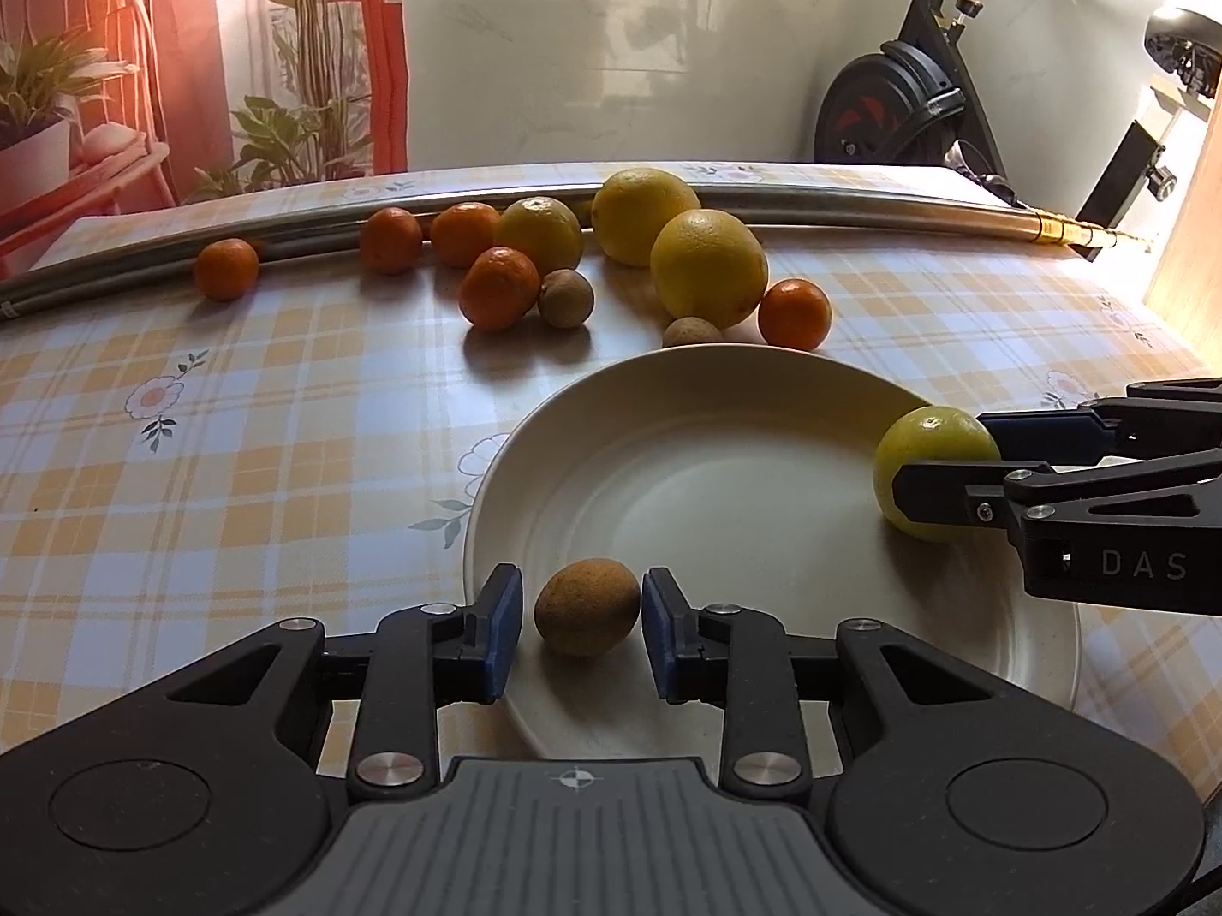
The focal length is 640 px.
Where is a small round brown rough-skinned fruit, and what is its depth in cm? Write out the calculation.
Position in the image: (587, 605)
Endpoints: (543, 638), (634, 577)
Apparent size = √((634 - 543)² + (638 - 577)²) = 110 px
Physical size ≈ 2.9 cm
Distance from the camera = focal length × physical size / apparent size = 640 × 2.9 / 110 = 16.9 cm
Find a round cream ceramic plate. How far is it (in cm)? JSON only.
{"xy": [720, 466], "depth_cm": 23.3}
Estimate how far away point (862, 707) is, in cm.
7.4
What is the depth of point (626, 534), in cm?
20.8
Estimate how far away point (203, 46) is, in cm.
68.4
